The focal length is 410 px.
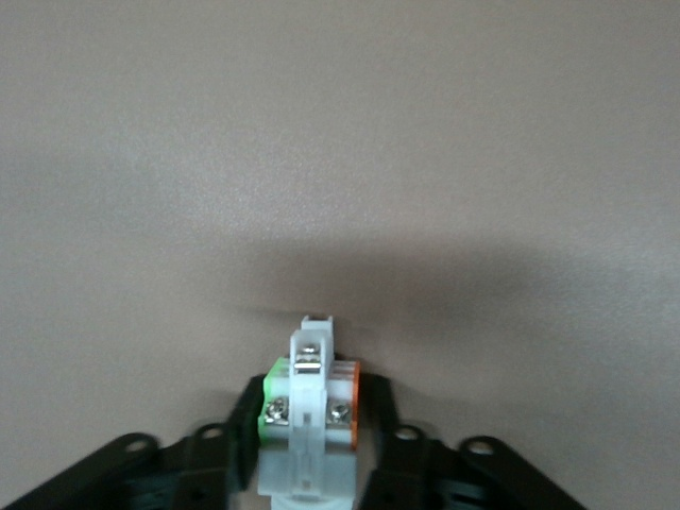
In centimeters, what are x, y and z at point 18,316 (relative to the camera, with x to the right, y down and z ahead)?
(-12.9, 2.2, 16.2)

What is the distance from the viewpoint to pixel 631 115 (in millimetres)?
148

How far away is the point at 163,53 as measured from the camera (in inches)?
6.11

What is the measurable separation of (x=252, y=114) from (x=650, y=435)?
0.191 m

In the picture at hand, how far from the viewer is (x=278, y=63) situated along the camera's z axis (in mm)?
153

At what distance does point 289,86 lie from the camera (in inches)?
6.04

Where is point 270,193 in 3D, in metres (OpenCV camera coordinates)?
(-0.028, -0.025, 0.156)

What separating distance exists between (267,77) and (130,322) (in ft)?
0.355

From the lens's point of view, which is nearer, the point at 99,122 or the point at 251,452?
the point at 251,452

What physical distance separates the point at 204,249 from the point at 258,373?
5.2 centimetres

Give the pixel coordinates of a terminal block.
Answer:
(309, 398)

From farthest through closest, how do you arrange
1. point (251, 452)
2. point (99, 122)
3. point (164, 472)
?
point (99, 122) > point (251, 452) > point (164, 472)

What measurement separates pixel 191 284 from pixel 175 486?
0.084m

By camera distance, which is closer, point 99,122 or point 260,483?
point 260,483

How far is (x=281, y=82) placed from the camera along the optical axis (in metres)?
0.154

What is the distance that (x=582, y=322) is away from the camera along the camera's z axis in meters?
0.152

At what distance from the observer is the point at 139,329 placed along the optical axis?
160mm

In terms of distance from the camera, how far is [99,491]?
0.094m
